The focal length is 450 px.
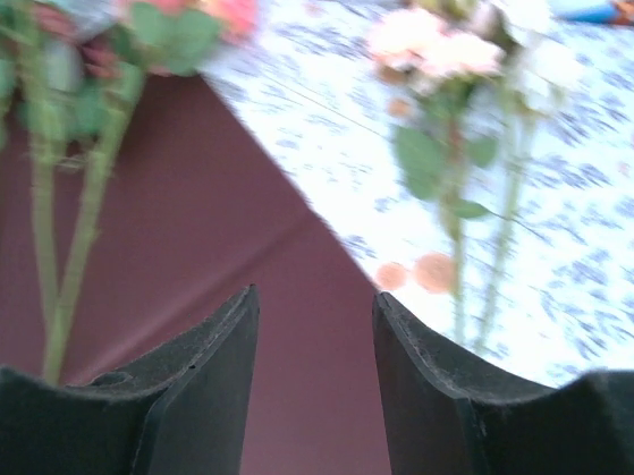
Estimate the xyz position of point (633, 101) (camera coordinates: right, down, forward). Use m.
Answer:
(0.319, -0.137, 0.445)

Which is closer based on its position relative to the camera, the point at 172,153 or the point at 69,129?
the point at 69,129

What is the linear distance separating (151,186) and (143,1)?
149mm

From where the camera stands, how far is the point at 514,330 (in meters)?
0.39

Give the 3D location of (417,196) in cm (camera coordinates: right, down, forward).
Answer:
(9.2, -3.7, 40.5)

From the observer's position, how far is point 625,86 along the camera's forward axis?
1.472ft

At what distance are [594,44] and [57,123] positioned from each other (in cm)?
52.1

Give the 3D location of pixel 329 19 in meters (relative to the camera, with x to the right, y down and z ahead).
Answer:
(0.013, -0.219, 0.449)

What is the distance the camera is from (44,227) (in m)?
0.39

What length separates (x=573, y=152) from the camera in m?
0.43

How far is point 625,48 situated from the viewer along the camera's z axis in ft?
1.51

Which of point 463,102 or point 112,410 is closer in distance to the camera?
point 112,410

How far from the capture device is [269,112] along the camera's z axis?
42.3 centimetres

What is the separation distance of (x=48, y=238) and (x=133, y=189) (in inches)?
3.25

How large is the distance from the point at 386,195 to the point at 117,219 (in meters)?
0.24

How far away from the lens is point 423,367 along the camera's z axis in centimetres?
8.2

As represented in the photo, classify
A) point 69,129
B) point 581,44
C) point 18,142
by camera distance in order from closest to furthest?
point 69,129, point 18,142, point 581,44

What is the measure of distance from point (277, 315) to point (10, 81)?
298 millimetres

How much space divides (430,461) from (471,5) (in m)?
0.47

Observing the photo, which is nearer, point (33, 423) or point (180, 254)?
point (33, 423)

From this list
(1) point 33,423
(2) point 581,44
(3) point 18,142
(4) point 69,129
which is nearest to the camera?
(1) point 33,423

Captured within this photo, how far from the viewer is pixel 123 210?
0.40m

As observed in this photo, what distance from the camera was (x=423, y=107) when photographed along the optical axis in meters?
0.43
